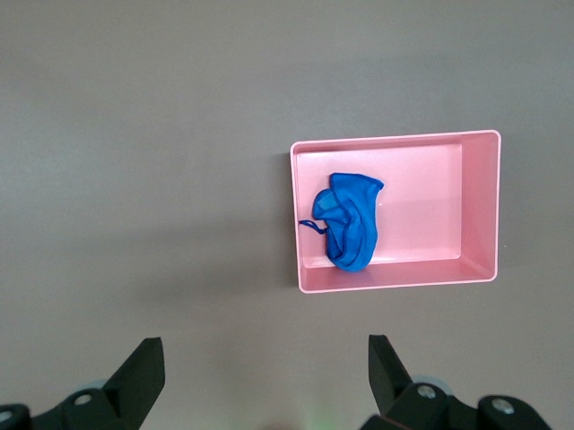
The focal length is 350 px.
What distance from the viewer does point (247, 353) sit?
0.691 m

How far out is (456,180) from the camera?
0.635 m

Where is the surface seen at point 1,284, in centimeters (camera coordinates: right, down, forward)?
(-56.1, 13.3, 67.0)

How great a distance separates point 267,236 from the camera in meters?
0.654

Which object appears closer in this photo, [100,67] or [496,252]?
[496,252]

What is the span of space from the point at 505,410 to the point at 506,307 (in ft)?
2.295

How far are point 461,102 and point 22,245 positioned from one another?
0.858 meters

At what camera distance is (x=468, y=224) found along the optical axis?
0.625 m

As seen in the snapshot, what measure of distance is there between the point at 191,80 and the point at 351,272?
1.464ft

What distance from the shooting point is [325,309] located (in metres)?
0.676

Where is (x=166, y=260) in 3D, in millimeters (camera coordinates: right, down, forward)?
(-234, 84, 661)

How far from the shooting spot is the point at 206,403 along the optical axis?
0.708 m

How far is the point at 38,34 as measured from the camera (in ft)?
1.970

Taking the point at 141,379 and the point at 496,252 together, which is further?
the point at 496,252

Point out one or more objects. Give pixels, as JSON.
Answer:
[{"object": "thin string", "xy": [308, 224]}]

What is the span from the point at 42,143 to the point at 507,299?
0.927 metres

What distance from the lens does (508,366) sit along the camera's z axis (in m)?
0.694
